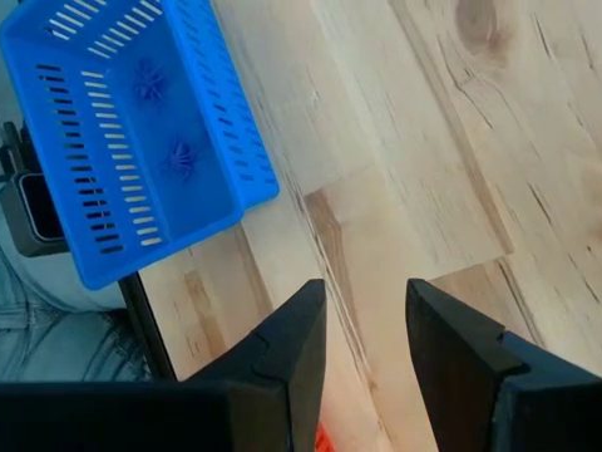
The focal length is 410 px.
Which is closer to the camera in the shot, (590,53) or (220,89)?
(590,53)

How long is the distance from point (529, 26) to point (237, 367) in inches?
7.06

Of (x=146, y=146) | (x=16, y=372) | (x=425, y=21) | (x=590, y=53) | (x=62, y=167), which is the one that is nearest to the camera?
(x=590, y=53)

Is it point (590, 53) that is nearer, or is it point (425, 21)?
point (590, 53)

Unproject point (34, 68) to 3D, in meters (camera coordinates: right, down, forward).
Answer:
(-0.149, -0.088, 0.238)

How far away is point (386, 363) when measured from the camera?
21.0 centimetres

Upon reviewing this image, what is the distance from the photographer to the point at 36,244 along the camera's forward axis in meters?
0.247

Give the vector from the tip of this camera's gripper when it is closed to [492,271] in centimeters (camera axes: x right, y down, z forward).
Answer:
(6.9, 0.3, 7.2)

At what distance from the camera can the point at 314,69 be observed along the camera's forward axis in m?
0.211

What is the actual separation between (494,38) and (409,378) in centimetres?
16.6

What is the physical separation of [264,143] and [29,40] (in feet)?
0.472

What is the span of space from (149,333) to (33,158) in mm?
134

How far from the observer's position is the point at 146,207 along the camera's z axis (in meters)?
0.265

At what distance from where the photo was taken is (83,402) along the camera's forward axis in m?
0.035

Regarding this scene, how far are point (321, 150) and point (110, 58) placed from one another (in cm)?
15.7

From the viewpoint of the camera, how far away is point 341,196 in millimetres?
212

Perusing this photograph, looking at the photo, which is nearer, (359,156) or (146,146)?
(359,156)

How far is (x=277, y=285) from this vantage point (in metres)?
0.236

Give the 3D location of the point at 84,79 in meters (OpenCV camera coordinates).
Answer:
(-0.134, -0.091, 0.261)

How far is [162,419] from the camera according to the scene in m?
0.036

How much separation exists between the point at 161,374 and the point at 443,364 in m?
0.256

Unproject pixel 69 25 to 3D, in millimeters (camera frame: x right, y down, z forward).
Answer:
(-130, -113, 237)

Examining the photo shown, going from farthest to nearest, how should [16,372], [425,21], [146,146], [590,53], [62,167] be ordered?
[16,372], [146,146], [62,167], [425,21], [590,53]

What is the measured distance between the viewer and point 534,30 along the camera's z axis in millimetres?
162

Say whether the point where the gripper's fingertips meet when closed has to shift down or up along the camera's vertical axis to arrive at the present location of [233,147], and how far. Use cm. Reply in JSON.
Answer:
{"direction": "up", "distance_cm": 5.4}

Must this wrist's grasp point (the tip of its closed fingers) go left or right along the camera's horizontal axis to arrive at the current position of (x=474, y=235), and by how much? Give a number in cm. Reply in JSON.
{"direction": "right", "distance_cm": 6.1}

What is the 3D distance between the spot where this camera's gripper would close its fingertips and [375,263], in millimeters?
101
